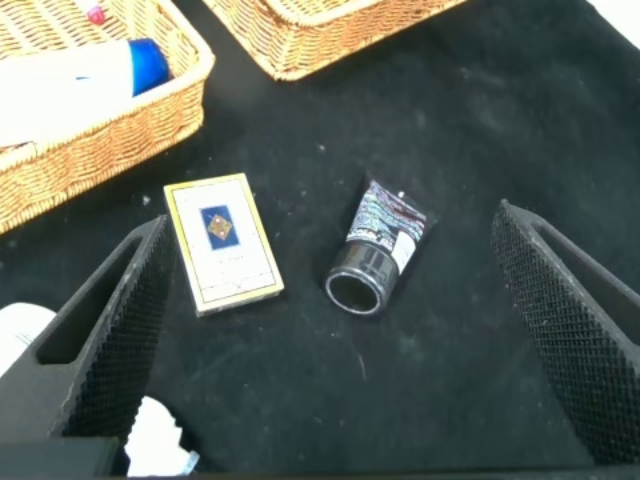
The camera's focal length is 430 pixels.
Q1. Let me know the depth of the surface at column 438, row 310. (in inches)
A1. 13.8 in.

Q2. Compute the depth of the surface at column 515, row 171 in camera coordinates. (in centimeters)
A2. 44.7 cm.

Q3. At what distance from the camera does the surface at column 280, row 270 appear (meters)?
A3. 0.322 m.

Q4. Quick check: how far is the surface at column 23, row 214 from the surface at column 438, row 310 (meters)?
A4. 0.309 m.

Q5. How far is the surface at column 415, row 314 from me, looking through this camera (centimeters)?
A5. 34.2 cm.

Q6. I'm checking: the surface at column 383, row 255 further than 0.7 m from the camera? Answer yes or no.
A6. No.

